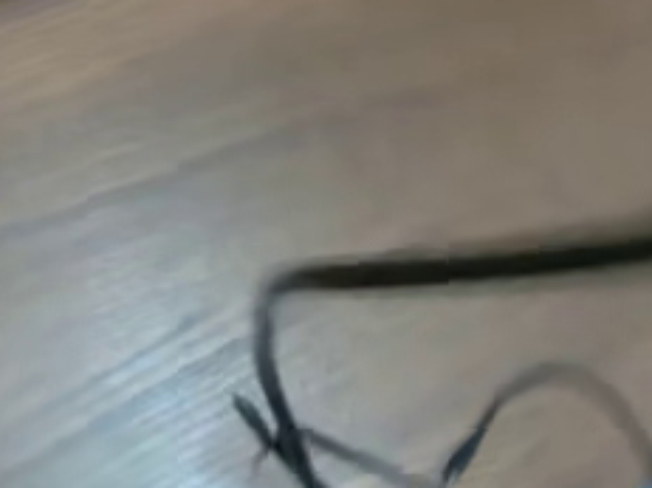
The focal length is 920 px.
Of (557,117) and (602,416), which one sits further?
(557,117)

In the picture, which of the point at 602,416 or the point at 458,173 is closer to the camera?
the point at 602,416

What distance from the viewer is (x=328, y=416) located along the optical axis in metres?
0.547

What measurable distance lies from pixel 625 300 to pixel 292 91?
253 millimetres

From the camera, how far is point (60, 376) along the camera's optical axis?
1.698ft

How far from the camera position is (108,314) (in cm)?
53.7

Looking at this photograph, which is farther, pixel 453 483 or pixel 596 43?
pixel 596 43

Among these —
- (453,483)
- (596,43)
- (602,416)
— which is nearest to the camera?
(453,483)

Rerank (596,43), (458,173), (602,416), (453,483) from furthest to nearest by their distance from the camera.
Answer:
(596,43)
(458,173)
(602,416)
(453,483)

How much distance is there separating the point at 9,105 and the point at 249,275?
191 mm

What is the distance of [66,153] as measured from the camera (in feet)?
1.866

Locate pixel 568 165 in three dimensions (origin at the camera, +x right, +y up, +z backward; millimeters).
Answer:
(160, 54, -650)

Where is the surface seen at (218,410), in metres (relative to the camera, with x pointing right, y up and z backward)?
(-0.064, -0.096, -0.533)

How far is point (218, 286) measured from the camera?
22.07 inches

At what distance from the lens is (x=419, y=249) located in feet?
1.971

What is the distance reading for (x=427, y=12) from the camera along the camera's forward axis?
673 mm

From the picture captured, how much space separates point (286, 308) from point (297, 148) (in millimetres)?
111

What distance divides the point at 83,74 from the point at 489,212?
283 millimetres

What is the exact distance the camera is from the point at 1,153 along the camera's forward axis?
1.832ft

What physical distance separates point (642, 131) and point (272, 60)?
26.2cm

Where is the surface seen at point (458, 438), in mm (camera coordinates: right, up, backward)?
(75, -114, -561)

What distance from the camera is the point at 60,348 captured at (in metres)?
0.524

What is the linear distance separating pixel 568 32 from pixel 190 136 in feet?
0.959
